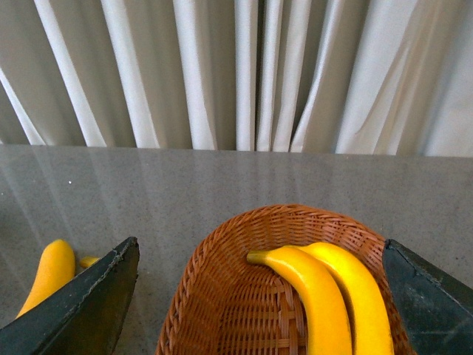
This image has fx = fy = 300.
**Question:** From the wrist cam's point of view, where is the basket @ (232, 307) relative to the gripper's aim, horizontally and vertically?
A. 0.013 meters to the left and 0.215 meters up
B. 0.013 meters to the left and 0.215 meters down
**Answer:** B

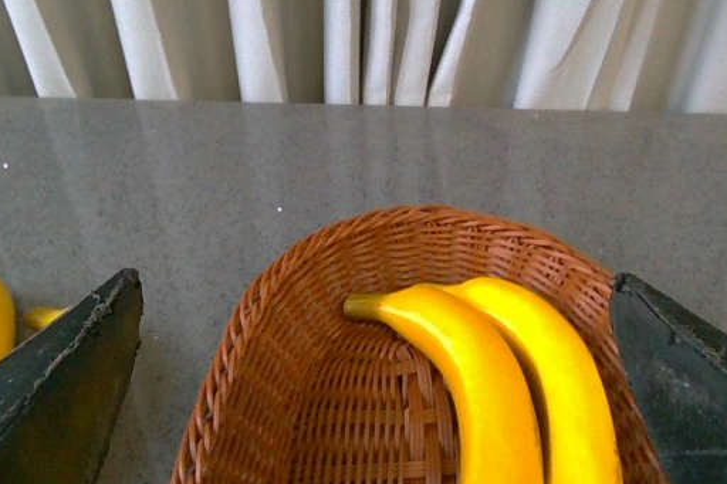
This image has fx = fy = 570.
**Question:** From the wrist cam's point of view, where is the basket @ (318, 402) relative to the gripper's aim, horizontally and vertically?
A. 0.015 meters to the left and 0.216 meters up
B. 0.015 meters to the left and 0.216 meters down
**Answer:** B

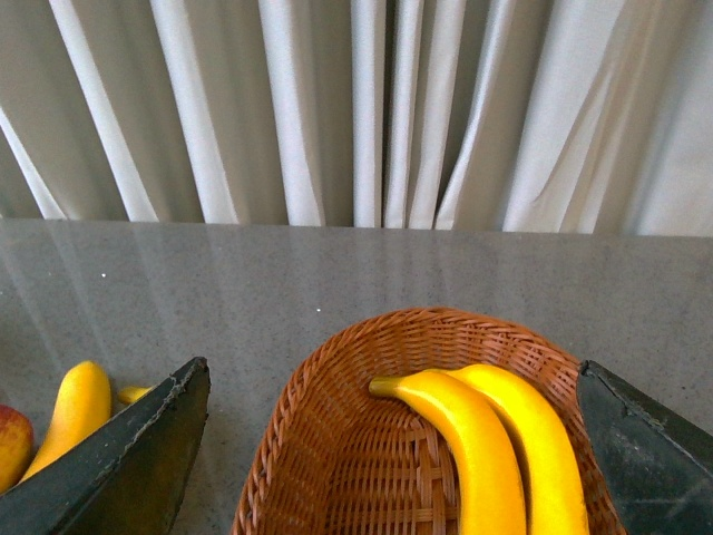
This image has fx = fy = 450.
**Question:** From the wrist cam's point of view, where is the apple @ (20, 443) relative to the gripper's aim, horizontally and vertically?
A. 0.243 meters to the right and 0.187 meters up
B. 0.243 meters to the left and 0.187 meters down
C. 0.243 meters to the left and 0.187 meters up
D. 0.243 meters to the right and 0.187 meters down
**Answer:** B

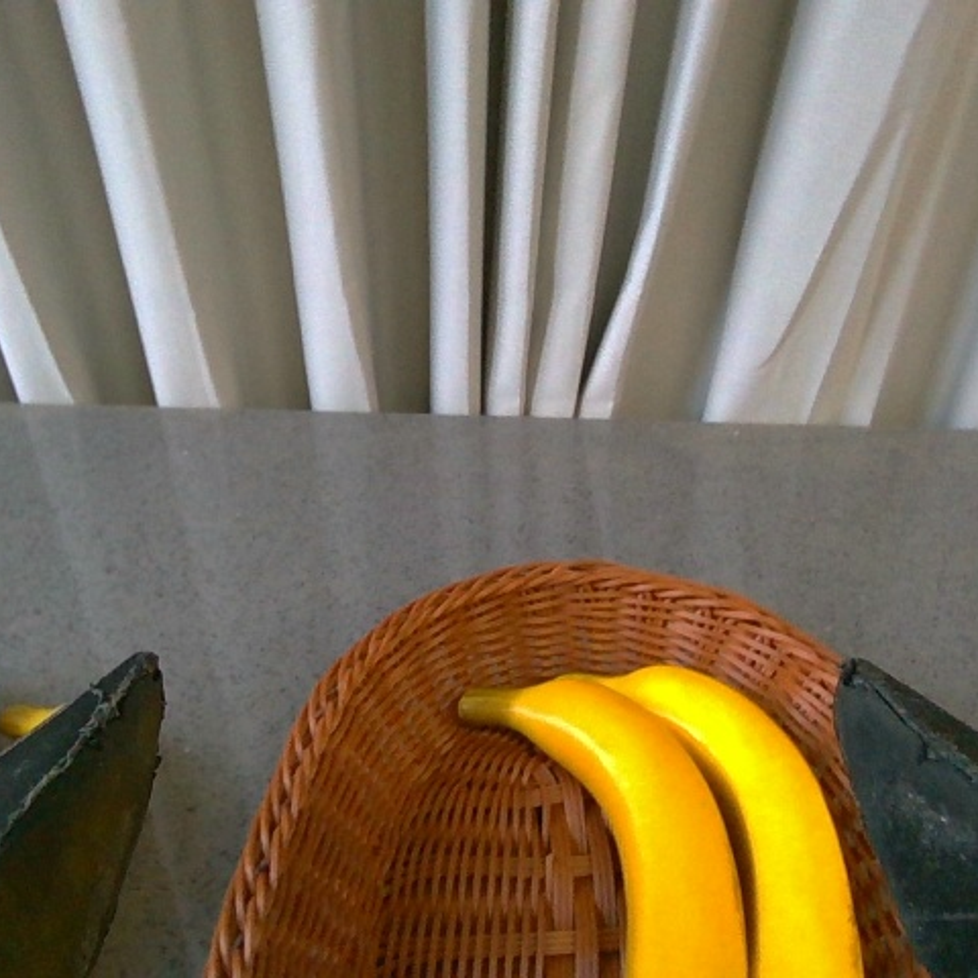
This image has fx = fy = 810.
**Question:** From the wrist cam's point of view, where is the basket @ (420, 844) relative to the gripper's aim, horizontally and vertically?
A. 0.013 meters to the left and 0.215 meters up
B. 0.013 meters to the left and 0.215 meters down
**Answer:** B

